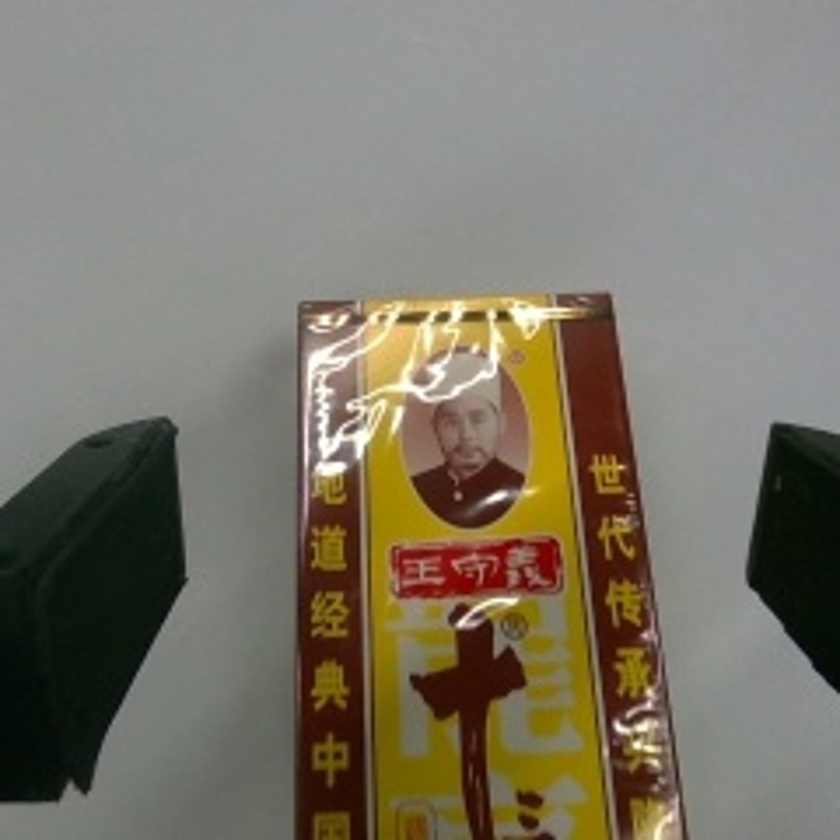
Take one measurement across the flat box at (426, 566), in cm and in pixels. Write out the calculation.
Physical size: about 5.7 cm
Opposite edges: (302, 566), (649, 566)
Size in the image = 649 - 302 = 347 px
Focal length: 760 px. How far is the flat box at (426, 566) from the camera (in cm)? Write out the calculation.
Depth = focal length * physical size / size in the image = 760 * 5.7 / 347 = 12.5 cm
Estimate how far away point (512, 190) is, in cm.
17.8
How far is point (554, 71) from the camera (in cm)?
18.9
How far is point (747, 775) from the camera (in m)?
0.138
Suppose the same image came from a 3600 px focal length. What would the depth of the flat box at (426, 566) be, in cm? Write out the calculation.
Depth = focal length * physical size / size in the image = 3600 * 5.7 / 347 = 59.1 cm
